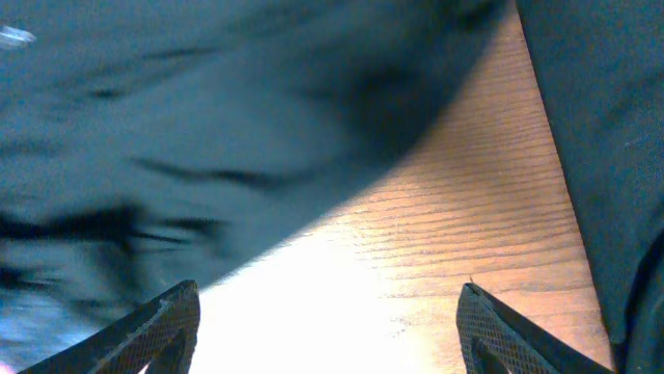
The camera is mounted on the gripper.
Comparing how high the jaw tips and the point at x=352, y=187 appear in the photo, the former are lower.
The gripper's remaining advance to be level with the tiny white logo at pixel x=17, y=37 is 19 cm.
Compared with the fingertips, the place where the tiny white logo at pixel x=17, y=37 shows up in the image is higher.
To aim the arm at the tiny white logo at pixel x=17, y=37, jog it 22 cm left and 7 cm up.
